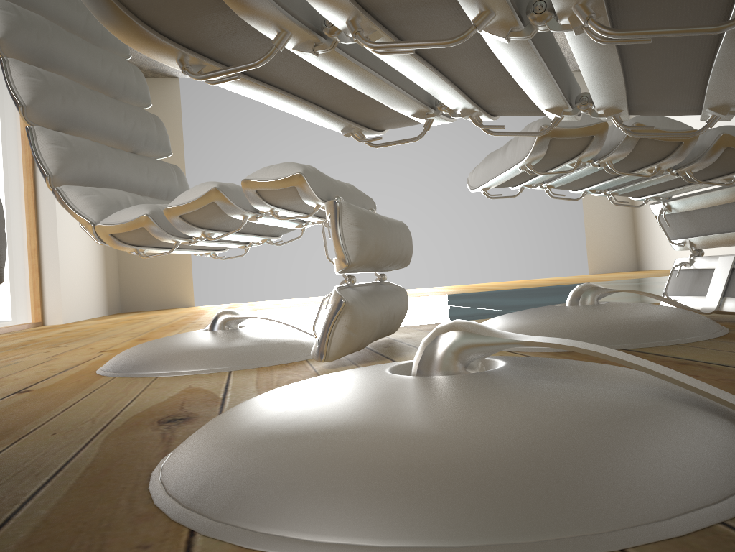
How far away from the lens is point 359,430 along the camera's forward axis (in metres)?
0.46

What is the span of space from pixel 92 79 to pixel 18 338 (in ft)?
6.17

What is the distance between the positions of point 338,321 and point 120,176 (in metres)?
0.69

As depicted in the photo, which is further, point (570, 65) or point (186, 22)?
point (570, 65)

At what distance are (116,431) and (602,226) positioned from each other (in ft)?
24.9

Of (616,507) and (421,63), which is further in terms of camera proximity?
(421,63)

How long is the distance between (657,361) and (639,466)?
61 centimetres

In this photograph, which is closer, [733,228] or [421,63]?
[421,63]

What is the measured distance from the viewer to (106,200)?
130 centimetres

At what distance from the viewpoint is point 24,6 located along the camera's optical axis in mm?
1488

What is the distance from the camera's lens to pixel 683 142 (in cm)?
113

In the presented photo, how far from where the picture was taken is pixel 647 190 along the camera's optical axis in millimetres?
1483

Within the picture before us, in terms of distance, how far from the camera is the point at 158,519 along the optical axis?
17.5 inches

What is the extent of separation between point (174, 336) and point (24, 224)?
3.48 m

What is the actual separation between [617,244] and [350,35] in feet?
25.5

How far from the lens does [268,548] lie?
376 mm

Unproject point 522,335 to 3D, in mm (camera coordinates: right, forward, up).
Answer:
(145, 595, -73)

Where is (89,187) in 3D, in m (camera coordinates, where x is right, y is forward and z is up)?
(-0.57, 1.31, 0.14)

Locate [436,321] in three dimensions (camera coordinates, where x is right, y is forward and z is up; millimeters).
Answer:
(222, 2063, -210)

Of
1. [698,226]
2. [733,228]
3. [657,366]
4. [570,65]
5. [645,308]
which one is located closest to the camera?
[657,366]

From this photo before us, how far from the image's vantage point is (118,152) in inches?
59.2

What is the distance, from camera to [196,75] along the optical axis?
51 cm

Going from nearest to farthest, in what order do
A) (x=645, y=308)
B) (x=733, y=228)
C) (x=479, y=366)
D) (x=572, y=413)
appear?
(x=572, y=413), (x=479, y=366), (x=645, y=308), (x=733, y=228)
